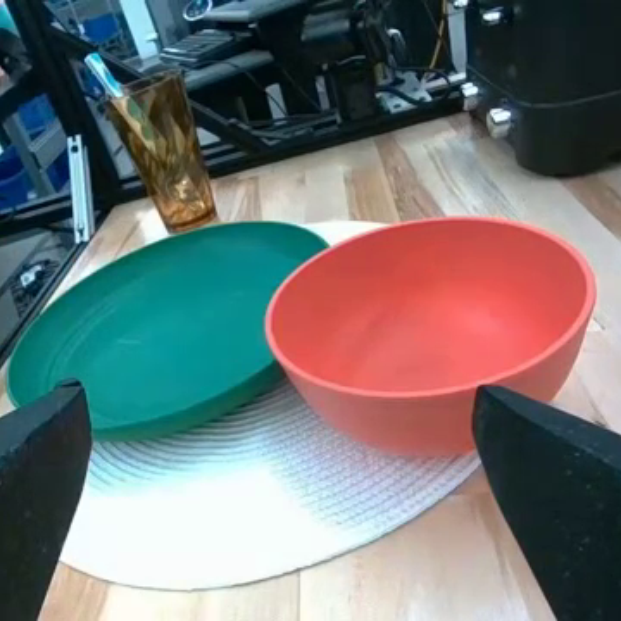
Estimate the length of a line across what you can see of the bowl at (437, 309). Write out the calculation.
Real size ≈ 14.6 cm
Edge pixels: (311, 405), (563, 243)
Size in pixels = √((563 − 311)² + (405 − 243)²) = 300 px
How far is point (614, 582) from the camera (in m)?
0.072
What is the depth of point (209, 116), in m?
0.738
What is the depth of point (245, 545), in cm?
26.3
